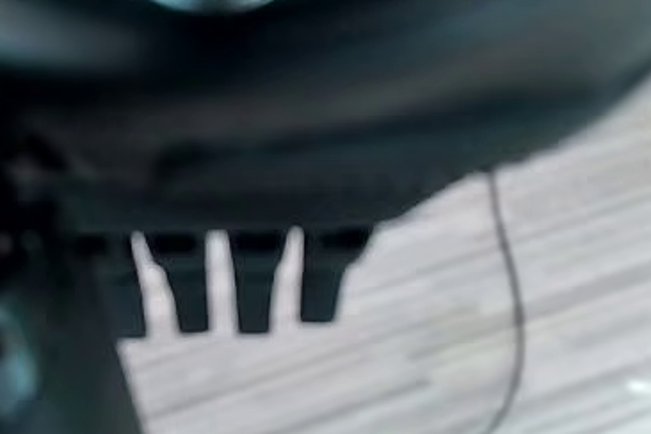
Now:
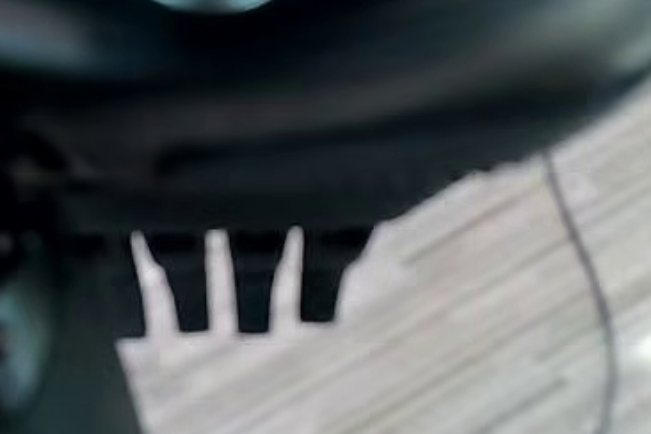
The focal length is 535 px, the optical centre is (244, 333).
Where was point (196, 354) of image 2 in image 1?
hidden
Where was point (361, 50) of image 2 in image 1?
on the gripper
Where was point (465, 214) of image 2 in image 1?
hidden
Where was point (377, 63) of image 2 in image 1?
on the gripper
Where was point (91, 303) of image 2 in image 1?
on the gripper
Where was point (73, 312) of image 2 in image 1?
on the gripper
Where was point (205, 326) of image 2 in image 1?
on the gripper
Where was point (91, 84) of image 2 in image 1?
on the gripper
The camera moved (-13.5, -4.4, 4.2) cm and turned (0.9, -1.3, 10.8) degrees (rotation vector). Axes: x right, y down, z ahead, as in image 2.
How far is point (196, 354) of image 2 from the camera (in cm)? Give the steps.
In image 1: hidden, so can't triangulate
Estimated depth ~ 70.1 cm
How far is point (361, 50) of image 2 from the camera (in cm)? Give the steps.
In image 1: it moves with the camera, so can't triangulate
Estimated depth ~ 5.0 cm
